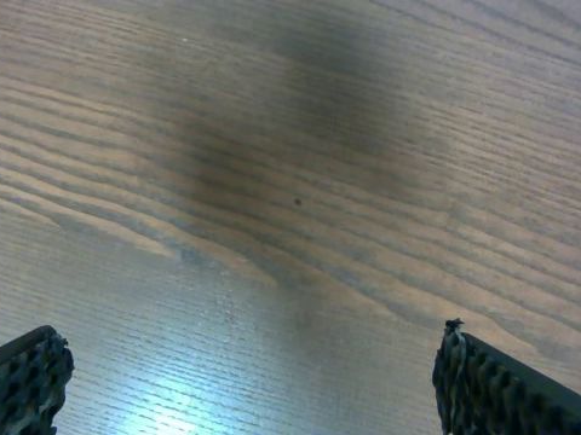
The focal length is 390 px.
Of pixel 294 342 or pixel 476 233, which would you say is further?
pixel 476 233

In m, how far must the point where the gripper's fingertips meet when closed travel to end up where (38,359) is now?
0.048

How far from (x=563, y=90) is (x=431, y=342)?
0.614 feet

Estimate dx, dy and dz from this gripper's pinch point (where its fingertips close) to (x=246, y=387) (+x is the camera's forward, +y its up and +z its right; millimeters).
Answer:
(129, -64, -16)

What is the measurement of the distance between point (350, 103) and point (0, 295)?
0.242m

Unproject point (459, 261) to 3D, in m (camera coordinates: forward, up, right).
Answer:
(0.248, -0.027, 0.102)

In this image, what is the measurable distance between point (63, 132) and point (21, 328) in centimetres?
12.0

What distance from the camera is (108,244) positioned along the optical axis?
0.738ft

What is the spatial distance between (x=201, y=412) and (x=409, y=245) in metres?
0.157

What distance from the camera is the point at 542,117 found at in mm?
267

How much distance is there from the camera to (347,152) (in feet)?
0.818

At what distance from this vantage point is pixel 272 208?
0.785 feet

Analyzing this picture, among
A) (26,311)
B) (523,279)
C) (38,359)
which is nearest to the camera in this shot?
(38,359)

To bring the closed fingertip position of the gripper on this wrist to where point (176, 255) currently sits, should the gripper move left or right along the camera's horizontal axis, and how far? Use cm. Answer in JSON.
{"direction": "left", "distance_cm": 5.9}

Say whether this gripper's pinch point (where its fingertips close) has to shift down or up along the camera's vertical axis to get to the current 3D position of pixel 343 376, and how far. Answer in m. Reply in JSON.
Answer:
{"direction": "down", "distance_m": 0.059}

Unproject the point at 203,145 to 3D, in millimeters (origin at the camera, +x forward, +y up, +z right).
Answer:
(240, 45, -54)

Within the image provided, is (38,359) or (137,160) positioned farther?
(137,160)

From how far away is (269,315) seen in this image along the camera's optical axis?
0.757 ft

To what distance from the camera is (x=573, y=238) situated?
0.258 metres

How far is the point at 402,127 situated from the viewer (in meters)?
0.256

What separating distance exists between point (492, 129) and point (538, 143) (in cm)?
3.1

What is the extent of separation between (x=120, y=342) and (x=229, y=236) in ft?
0.289

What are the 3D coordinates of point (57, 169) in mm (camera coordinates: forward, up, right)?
(227, 29, -142)

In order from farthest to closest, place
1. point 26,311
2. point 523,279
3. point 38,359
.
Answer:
point 523,279 > point 26,311 > point 38,359

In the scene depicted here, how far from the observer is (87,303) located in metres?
0.219

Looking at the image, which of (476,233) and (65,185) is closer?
(65,185)

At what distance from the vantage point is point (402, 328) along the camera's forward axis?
23.9cm
